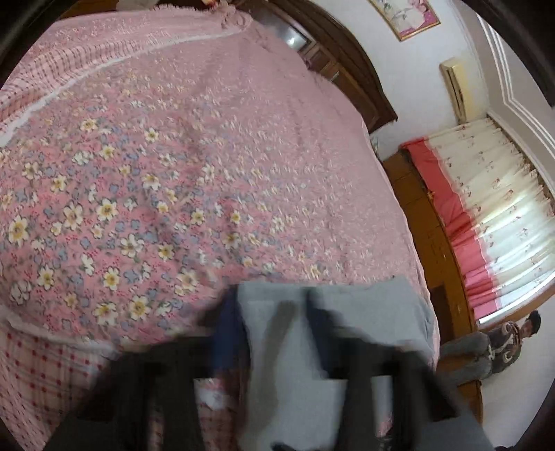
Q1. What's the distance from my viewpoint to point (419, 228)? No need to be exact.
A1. I'd estimate 180 centimetres.

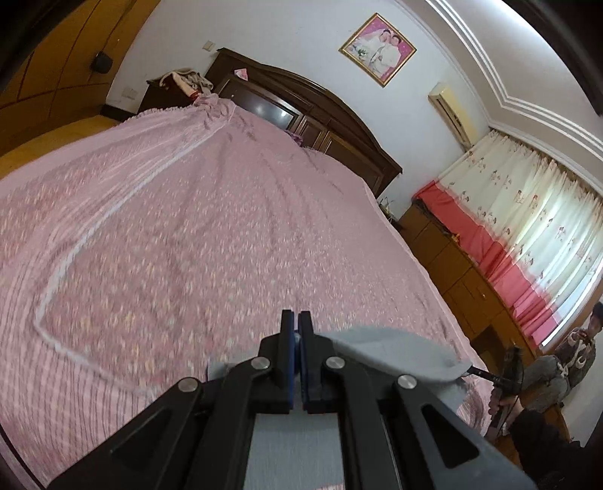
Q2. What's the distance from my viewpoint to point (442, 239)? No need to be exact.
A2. I'd estimate 205 centimetres.

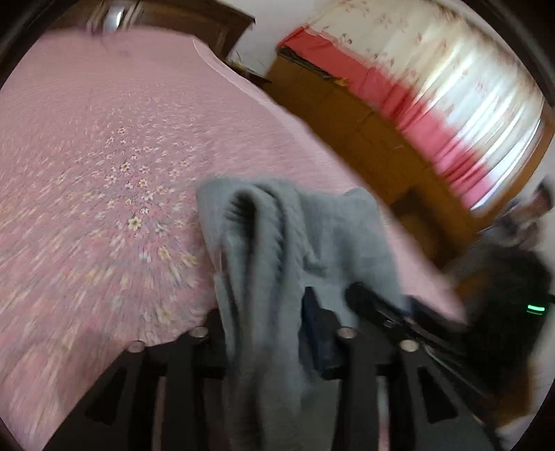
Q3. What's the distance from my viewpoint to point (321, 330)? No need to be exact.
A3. I'd estimate 9 centimetres.

